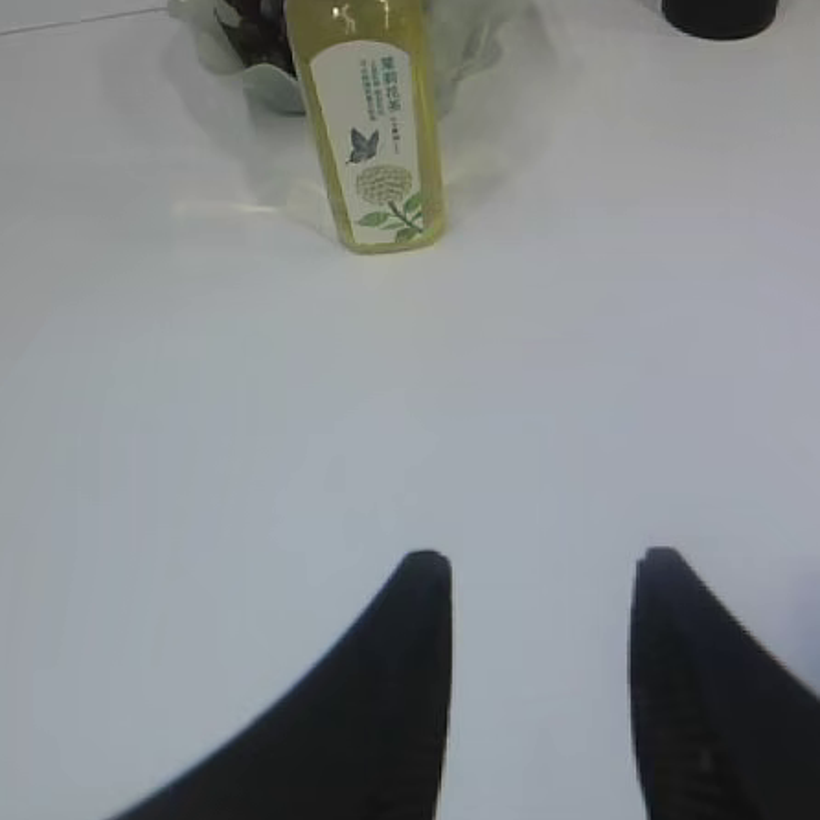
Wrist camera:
Give the two-axis move, ignoring depth, that centers the gripper on the bottle at [357, 32]. Answer in meters. A rough figure will do.
left: 0.08 m, then up: 0.07 m
Forward gap along the approach axis between gripper tips and the bottle at [357, 32] (meters)? A rough figure will do.
0.32 m
